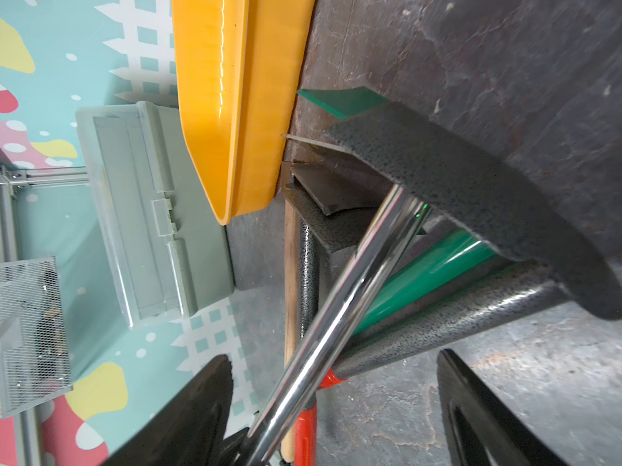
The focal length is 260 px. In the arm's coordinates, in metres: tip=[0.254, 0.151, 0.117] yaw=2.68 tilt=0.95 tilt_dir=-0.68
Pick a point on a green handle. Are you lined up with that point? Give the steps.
Green handle: pixel (429, 261)
Going straight down, the gripper lands at: (453, 300)
Error right in the picture ≈ -0.021 m
Error up in the picture ≈ 0.012 m
Picture right, in the arm's axes = (cos(yaw), sin(yaw)) = (cos(2.68), sin(2.68)) = (-0.895, 0.445)
Picture up, in the arm's axes = (-sin(yaw), cos(yaw)) = (-0.445, -0.895)
Move = error right × picture right + error up × picture up = -0.021 × (-0.895, 0.445) + 0.012 × (-0.445, -0.895) = (0.013, -0.020) m
Goal = tip + move = (0.254, 0.151) + (0.013, -0.020) = (0.267, 0.131) m
Length of the move = √(0.013² + (-0.020)²) = 0.024 m
Lined up (within 0.02 m)? 0.024 ≥ 0.02, so no
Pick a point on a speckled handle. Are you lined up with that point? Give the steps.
Speckled handle: pixel (429, 322)
Going straight down, the gripper lands at: (453, 300)
Error right in the picture ≈ -0.012 m
Error up in the picture ≈ -0.019 m
Picture right, in the arm's axes = (cos(yaw), sin(yaw)) = (cos(2.68), sin(2.68)) = (-0.895, 0.445)
Picture up, in the arm's axes = (-sin(yaw), cos(yaw)) = (-0.445, -0.895)
Move = error right × picture right + error up × picture up = -0.012 × (-0.895, 0.445) + (-0.019) × (-0.445, -0.895) = (0.019, 0.012) m
Goal = tip + move = (0.254, 0.151) + (0.019, 0.012) = (0.273, 0.163) m
Length of the move = √(0.019² + 0.012²) = 0.022 m
Lined up (within 0.02 m)? 0.022 ≥ 0.02, so no
